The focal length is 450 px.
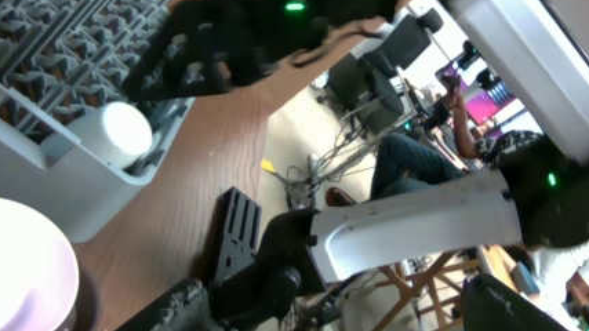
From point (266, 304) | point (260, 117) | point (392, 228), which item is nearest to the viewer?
point (392, 228)

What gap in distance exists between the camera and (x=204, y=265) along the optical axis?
1.880 ft

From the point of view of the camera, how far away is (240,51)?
12.41 inches

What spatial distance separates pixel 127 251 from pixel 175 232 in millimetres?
79

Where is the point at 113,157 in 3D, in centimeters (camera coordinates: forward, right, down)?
(42.9, -16.6, -0.8)

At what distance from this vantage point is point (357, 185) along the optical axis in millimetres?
2994

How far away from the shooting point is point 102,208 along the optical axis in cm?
43.3

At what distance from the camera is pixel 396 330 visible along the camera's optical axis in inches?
90.06

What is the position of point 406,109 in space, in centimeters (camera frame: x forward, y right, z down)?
(304.2, 77.7, -38.8)

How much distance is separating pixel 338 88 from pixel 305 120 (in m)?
0.524

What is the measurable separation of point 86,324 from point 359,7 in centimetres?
35.4

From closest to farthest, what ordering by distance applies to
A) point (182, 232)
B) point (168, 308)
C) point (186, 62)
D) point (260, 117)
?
1. point (168, 308)
2. point (186, 62)
3. point (182, 232)
4. point (260, 117)

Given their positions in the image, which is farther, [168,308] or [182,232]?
[182,232]

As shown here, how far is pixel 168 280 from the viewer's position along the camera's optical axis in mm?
517

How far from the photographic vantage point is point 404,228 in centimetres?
42.4

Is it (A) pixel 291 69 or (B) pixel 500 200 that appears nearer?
(B) pixel 500 200

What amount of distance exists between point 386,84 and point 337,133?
56.3cm

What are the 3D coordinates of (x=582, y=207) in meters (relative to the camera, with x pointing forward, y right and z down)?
(0.363, 0.245, 0.036)

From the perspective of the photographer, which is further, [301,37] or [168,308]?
[301,37]

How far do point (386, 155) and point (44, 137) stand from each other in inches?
73.04

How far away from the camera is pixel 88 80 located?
1.871 ft

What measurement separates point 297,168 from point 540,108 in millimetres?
2454

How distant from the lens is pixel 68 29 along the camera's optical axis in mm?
586
